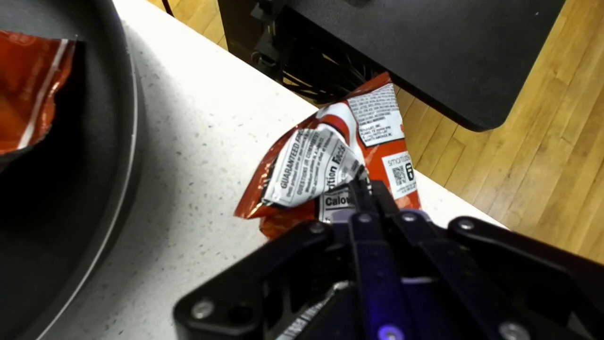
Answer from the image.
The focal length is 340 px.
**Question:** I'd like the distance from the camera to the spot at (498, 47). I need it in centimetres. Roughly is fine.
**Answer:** 29 centimetres

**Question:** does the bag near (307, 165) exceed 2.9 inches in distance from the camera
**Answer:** yes

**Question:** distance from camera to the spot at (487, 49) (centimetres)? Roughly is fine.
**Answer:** 29 centimetres

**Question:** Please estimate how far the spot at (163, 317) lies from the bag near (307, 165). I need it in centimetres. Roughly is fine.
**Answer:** 13 centimetres

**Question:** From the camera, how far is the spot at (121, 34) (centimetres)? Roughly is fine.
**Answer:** 16 centimetres

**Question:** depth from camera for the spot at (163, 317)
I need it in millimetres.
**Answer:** 205 millimetres

